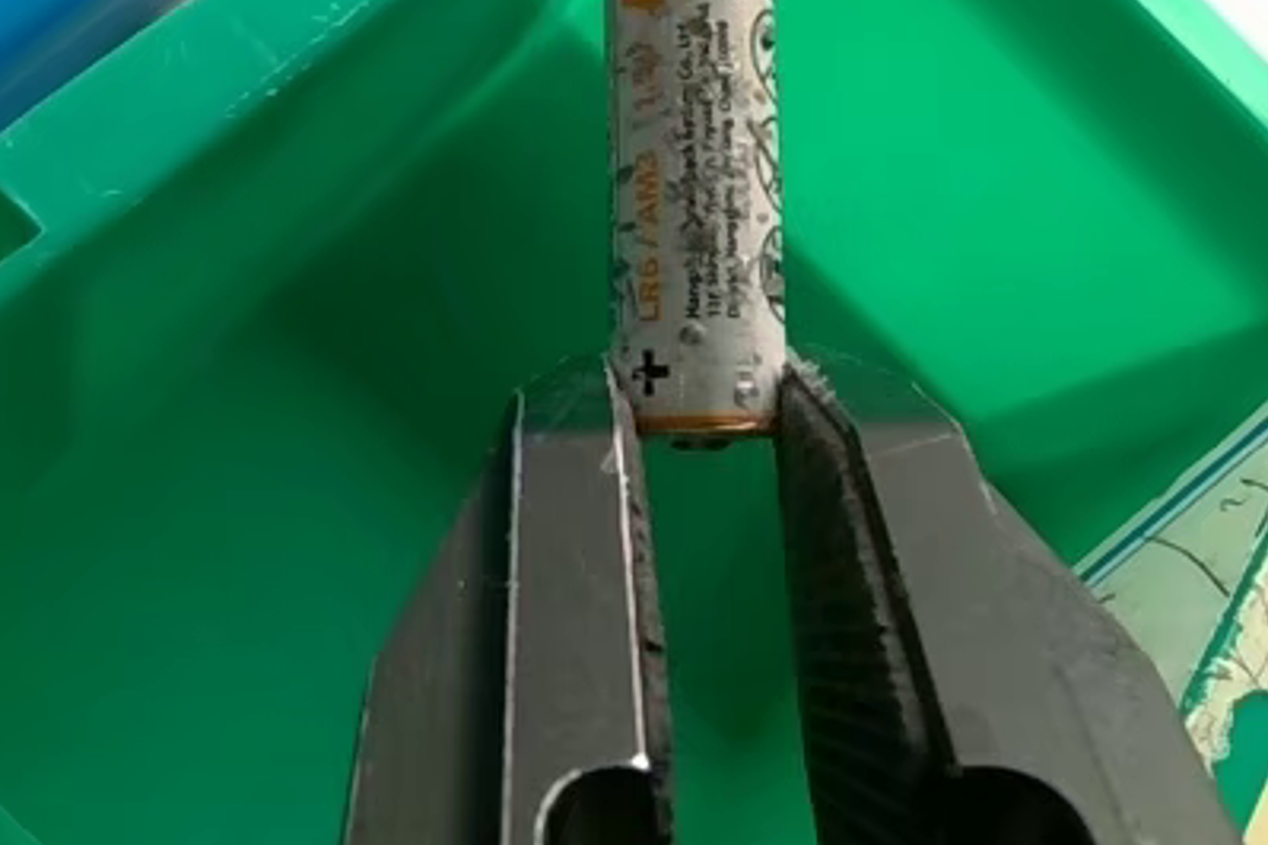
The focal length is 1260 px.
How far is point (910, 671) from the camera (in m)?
0.062
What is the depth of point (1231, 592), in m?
0.135
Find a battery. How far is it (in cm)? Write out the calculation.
Position in the image: (697, 265)
Endpoints: (612, 136), (778, 130)
Apparent size = √((778 - 612)² + (136 - 130)²) = 166 px
Real size ≈ 1.4 cm
Distance = focal length × real size / apparent size = 1260 × 1.4 / 166 = 10.6 cm
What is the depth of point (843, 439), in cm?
8.1
